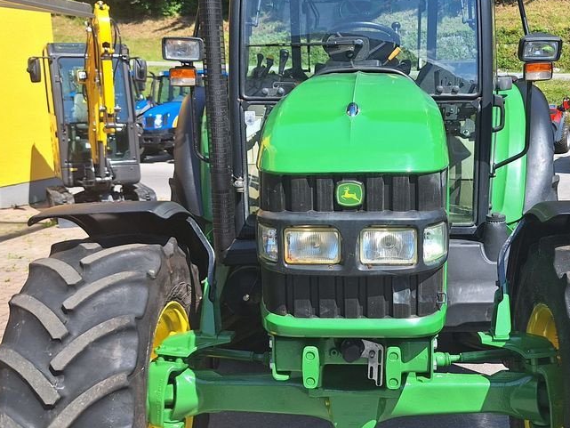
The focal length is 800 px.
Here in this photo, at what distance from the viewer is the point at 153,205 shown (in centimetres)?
336

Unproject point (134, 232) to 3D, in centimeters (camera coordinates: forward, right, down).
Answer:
(350, -64, 8)

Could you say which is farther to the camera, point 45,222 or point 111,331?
point 45,222

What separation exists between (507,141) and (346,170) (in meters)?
1.97

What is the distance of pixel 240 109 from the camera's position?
4085 mm

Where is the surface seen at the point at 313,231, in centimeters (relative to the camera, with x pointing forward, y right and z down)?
(278, 10, 6)

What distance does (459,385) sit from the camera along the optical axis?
9.78ft

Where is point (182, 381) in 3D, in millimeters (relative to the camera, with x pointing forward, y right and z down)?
(3167, -397, 654)

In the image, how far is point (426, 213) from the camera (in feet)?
9.13

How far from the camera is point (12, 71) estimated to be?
12.6 meters

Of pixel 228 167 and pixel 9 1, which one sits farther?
pixel 9 1

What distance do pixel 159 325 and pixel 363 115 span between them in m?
1.18

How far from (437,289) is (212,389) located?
0.96 metres

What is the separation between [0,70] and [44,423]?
10425mm

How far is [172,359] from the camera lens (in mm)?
3203

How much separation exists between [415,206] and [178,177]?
7.71 feet

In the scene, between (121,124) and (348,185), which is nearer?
(348,185)

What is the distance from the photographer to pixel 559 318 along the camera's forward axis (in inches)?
114

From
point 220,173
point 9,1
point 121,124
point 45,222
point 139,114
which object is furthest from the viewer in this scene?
point 139,114

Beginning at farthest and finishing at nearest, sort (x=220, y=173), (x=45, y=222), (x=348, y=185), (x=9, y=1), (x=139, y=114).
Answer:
(x=139, y=114)
(x=45, y=222)
(x=9, y=1)
(x=220, y=173)
(x=348, y=185)

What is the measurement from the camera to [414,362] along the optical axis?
2931 mm

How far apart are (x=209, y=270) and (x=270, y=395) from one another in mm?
787

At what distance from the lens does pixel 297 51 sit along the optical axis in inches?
160
